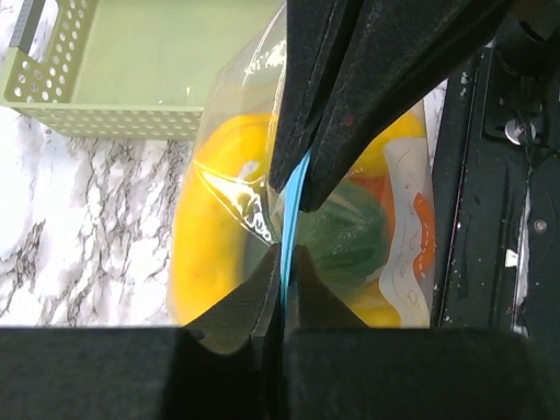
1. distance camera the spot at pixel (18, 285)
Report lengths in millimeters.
443 mm
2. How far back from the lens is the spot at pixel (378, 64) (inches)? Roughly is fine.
3 in
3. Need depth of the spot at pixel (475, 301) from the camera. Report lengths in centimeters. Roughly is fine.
38 cm
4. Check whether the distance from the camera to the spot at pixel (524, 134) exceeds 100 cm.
no
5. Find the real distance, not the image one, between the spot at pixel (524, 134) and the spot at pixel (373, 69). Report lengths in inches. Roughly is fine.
16 in
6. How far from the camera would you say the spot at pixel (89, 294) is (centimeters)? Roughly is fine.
43 cm
